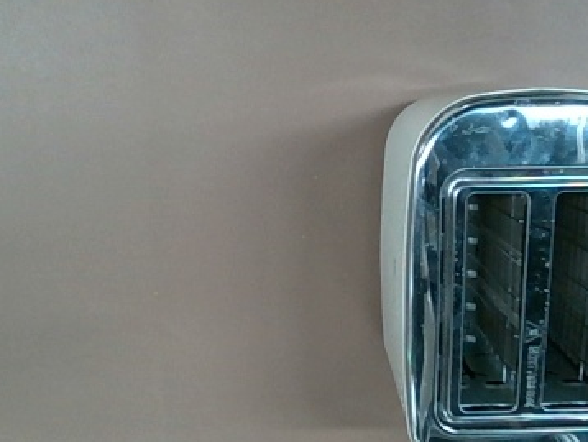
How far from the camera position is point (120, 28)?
52.9 centimetres

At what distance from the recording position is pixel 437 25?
0.52m

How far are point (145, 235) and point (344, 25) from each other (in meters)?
0.24

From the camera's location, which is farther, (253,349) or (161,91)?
(253,349)

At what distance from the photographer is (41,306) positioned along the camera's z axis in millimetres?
575

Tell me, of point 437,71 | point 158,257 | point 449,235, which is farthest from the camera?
point 158,257

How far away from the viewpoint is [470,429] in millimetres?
392

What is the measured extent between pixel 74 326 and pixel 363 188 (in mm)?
287

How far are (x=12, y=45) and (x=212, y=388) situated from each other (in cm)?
34.1

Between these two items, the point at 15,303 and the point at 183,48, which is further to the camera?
the point at 15,303

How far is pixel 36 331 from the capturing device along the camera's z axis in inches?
22.82

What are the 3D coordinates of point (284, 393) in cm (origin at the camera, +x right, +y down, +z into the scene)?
(-0.8, 16.0, 58.5)

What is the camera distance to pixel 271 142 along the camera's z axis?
1.778 feet

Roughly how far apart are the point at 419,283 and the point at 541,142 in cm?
10.7

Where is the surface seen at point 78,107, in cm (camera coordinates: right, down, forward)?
(-18.0, -9.4, 54.1)

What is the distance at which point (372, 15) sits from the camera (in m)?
0.52

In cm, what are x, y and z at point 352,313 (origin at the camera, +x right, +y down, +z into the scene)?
(5.3, 8.3, 56.8)

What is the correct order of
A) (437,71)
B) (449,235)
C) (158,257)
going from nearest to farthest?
(449,235) → (437,71) → (158,257)

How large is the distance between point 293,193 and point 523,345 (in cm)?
24.1

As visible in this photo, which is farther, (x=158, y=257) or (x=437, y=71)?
(x=158, y=257)

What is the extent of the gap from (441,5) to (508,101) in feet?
0.63

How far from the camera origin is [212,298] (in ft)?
1.87

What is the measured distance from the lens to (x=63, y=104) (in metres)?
0.54
